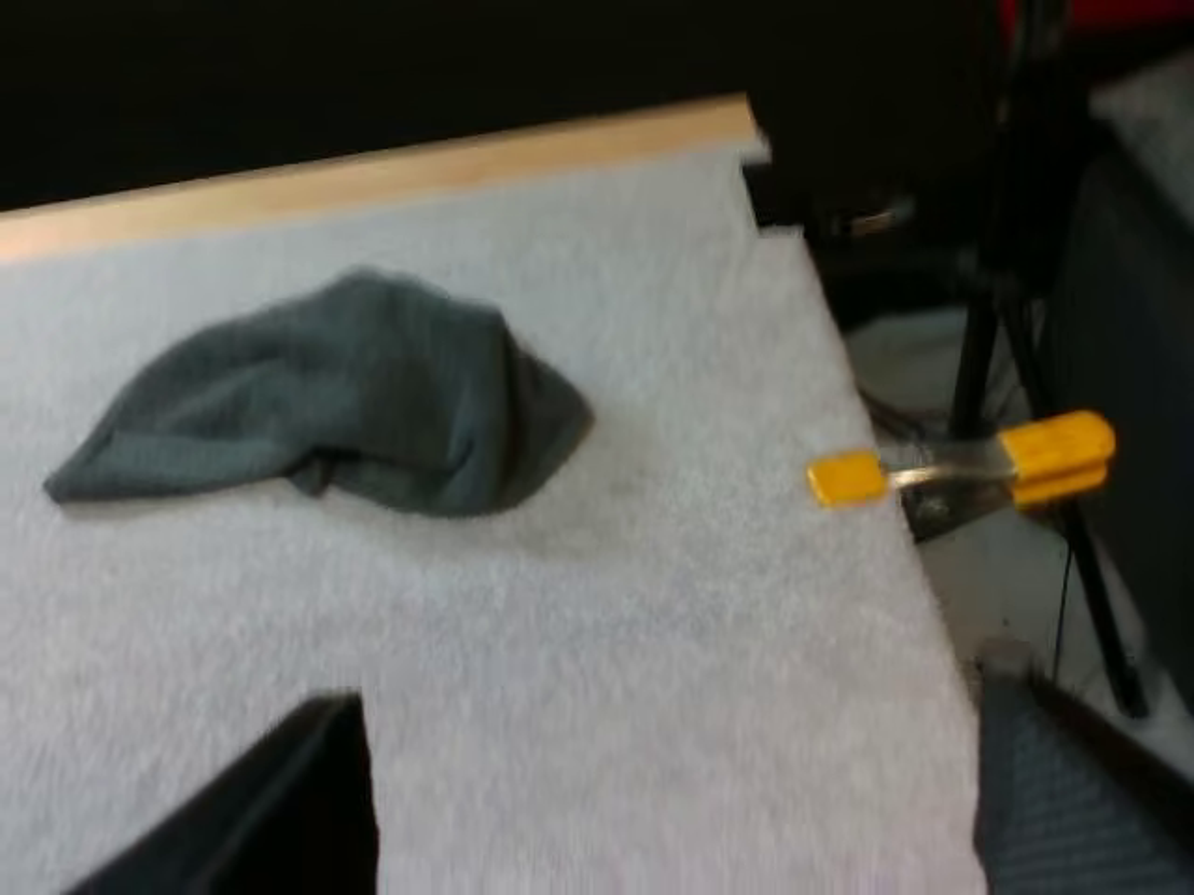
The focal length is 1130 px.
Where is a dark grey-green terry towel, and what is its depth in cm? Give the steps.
Location: (375, 386)
Endpoints: (127, 384), (582, 400)
Size in the image = √((582 − 127)² + (400 − 384)²) = 455 px
Physical size ≈ 22.5 cm
Distance = focal length × physical size / size in the image = 1130 × 22.5 / 455 = 55.9 cm
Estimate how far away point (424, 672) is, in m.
0.474
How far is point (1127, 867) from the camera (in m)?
0.085
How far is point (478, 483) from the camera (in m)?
0.512
